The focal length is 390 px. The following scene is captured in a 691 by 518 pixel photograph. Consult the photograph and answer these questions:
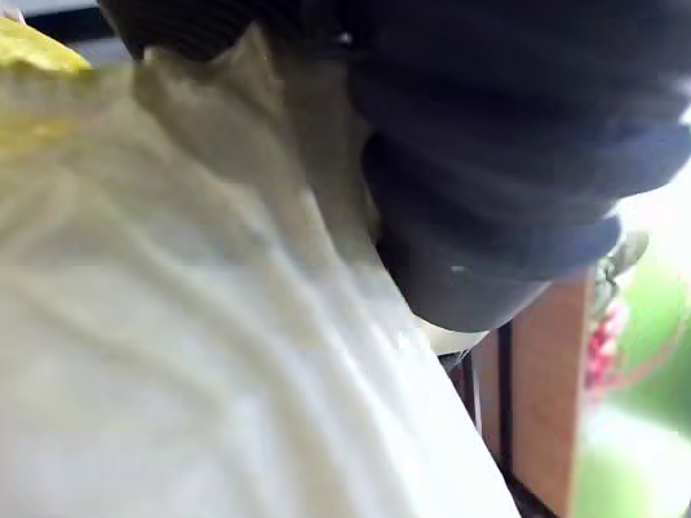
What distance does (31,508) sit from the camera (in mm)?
70

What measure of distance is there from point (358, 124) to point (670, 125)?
55 mm

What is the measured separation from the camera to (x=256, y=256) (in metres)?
0.08

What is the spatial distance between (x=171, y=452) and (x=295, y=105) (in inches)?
2.79

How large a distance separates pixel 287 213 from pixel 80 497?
0.06 meters

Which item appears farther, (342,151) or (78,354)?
(342,151)

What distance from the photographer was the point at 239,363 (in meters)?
0.07

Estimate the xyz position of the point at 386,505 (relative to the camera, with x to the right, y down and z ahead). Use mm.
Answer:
(7, 39, 62)

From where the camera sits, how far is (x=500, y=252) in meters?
0.07

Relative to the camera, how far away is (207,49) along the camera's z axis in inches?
4.09

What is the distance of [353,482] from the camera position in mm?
63

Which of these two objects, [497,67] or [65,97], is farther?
[65,97]

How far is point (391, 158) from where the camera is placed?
0.07m

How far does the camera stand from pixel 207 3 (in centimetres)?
9.5

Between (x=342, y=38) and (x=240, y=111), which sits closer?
(x=342, y=38)

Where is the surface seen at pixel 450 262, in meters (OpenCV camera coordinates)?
(0.021, 0.001, 0.078)

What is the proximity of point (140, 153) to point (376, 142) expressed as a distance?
1.95 inches

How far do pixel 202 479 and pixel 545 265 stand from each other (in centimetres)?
6.8

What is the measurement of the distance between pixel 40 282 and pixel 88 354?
1.6cm

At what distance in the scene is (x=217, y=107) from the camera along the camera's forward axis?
0.286ft

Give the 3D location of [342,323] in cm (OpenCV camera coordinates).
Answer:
(0.0, 1.3, 7.6)
